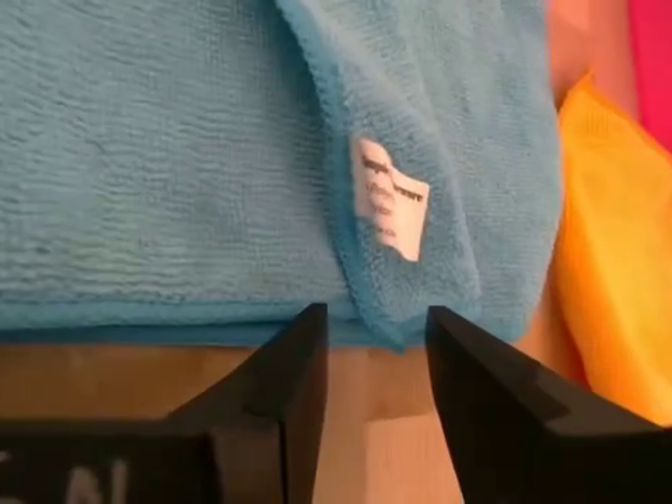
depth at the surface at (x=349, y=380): 120 millimeters
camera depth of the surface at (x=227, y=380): 69 millimeters
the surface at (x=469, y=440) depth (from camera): 85 millimeters
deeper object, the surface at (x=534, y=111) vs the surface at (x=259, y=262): the surface at (x=534, y=111)
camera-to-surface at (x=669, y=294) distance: 222 millimeters
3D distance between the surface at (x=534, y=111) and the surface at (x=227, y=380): 162 millimeters
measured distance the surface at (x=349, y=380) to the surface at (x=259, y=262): 40 millimeters
